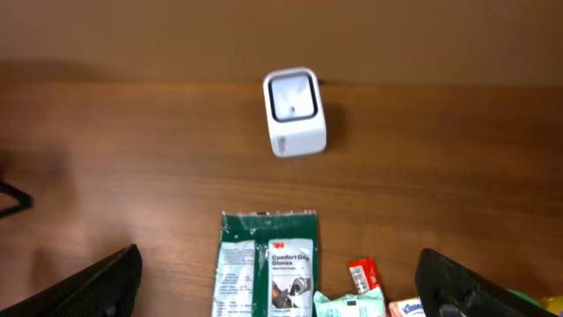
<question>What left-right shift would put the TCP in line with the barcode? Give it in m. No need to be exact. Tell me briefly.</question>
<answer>Around 0.10 m right.</answer>
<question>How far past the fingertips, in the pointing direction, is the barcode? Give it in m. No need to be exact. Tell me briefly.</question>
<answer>Roughly 0.20 m.</answer>
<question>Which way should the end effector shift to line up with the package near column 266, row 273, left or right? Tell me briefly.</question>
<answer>Looks like left.</answer>
